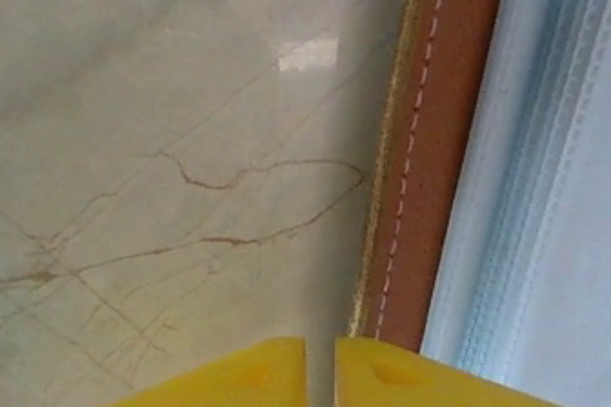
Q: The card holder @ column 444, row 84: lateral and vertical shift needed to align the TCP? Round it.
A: 1 centimeter to the right, then 4 centimeters up
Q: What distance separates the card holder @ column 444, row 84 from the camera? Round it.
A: ~9 centimeters
